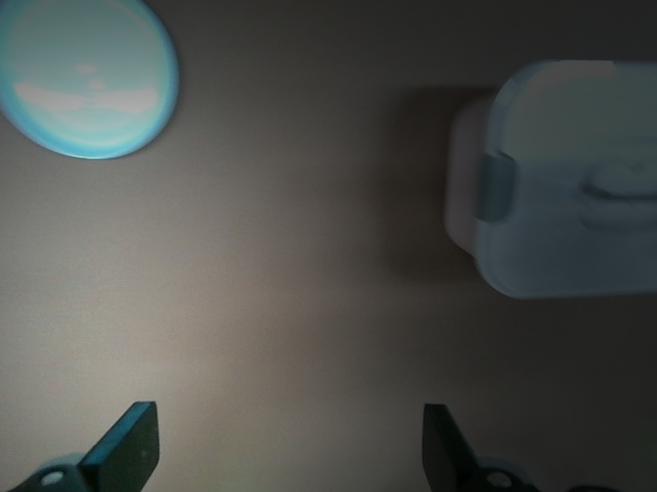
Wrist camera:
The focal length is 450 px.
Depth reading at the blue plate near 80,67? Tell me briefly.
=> Close to 0.481 m.
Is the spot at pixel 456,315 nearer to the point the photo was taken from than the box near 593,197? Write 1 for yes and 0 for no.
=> 0
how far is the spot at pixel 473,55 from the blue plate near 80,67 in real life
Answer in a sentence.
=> The distance is about 0.457 m.
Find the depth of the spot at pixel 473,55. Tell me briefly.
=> Roughly 0.566 m.
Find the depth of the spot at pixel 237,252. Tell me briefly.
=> 0.568 m or so.
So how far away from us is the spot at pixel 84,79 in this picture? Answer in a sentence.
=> I'd say 0.484 m.
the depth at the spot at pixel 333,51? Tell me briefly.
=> Roughly 0.534 m from the viewpoint.
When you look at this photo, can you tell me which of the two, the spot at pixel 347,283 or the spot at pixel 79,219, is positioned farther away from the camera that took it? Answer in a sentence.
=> It would be the spot at pixel 347,283.
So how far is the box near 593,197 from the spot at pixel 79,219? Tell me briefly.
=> 0.571 m
